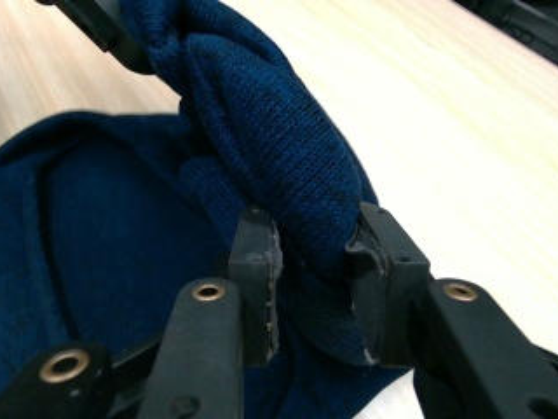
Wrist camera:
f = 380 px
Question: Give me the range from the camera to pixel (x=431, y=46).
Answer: About 15.4 inches.

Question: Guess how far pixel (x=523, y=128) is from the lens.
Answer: About 12.9 inches.

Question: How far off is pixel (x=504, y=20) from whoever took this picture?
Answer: About 71.4 inches.

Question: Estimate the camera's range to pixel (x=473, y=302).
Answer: About 2.7 inches.

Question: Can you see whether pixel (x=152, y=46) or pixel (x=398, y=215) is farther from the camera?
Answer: Pixel (x=398, y=215).

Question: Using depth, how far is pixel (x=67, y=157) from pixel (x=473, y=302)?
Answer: About 9.4 inches.

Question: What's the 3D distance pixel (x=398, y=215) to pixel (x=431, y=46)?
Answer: About 9.3 inches.

